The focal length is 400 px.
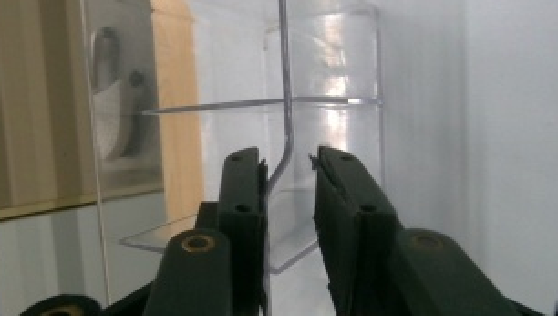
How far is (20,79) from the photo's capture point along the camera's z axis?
109.0 cm

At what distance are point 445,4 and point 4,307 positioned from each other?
1.278 meters

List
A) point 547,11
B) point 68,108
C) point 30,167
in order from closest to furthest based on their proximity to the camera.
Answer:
point 547,11, point 30,167, point 68,108

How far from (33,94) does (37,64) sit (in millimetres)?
90

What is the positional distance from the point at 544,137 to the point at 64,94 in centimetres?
130.8

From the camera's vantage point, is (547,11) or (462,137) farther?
(462,137)

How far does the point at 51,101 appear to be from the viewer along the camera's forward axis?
3.782ft

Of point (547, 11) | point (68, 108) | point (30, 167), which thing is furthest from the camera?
point (68, 108)

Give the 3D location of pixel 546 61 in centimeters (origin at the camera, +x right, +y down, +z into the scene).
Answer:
(8.5, -3.1, 13.3)

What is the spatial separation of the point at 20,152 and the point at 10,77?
21.6 centimetres

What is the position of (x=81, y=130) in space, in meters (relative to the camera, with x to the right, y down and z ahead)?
(-0.636, -0.088, 1.221)

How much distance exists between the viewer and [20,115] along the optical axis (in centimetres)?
108.9

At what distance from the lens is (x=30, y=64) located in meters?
1.108

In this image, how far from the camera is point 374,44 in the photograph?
16.8 centimetres

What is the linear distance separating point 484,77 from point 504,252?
63 mm

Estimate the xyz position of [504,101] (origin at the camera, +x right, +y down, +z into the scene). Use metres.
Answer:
(0.077, -0.019, 0.142)

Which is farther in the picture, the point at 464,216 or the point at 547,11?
the point at 464,216

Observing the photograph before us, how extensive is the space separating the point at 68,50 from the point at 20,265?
0.661 m

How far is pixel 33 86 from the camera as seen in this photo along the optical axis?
3.659 feet

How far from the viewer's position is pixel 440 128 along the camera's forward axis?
15.8cm

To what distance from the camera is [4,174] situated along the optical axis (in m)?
1.053

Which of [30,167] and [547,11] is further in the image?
[30,167]

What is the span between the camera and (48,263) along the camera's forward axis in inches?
43.35
